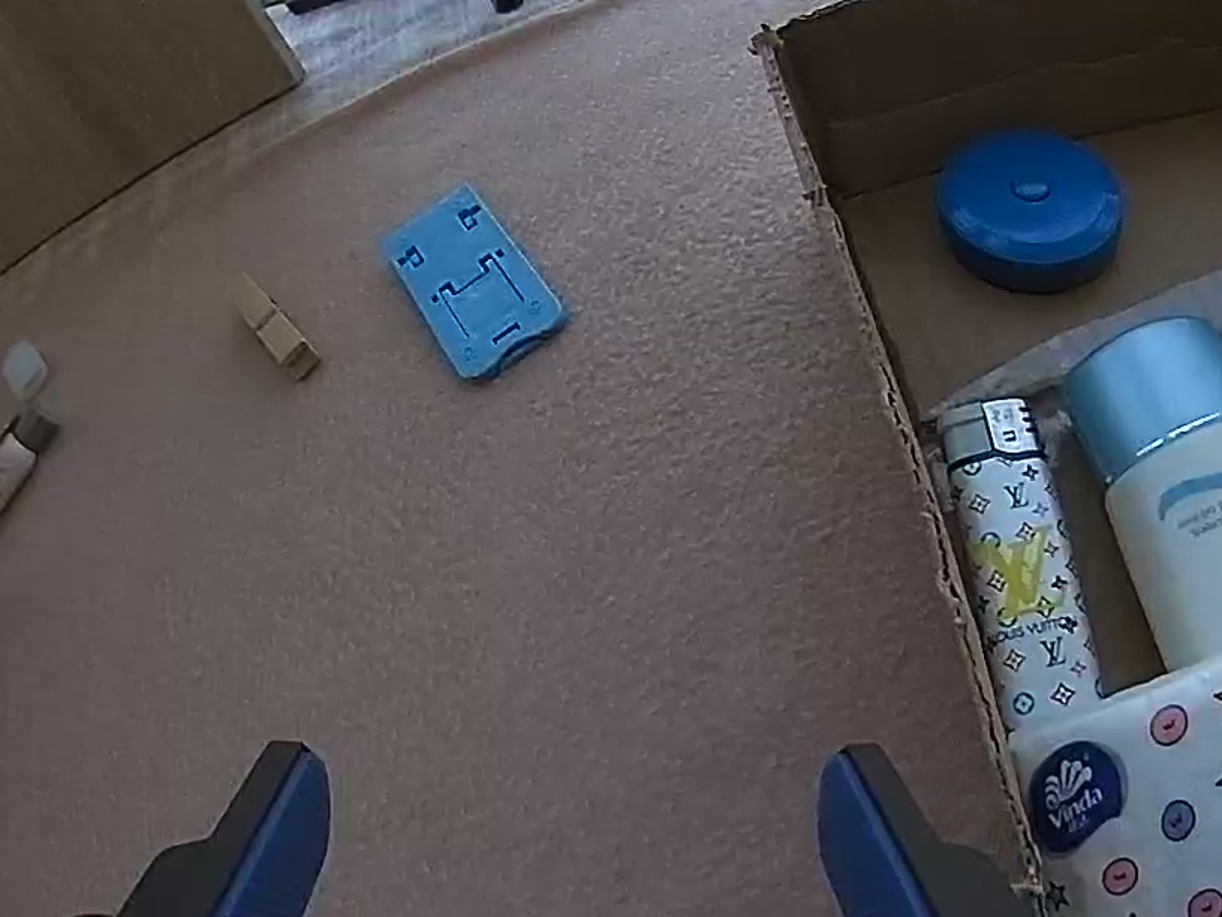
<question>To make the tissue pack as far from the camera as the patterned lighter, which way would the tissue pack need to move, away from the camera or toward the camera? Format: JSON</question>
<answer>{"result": "away from the camera"}</answer>
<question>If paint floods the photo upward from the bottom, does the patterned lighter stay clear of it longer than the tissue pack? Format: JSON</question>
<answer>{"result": "yes"}</answer>
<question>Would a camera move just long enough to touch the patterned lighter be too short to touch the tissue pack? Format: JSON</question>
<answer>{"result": "no"}</answer>
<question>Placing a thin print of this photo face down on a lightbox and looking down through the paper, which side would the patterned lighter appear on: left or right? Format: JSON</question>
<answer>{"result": "left"}</answer>
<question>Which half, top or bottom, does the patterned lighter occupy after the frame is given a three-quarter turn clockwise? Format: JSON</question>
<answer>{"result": "top"}</answer>
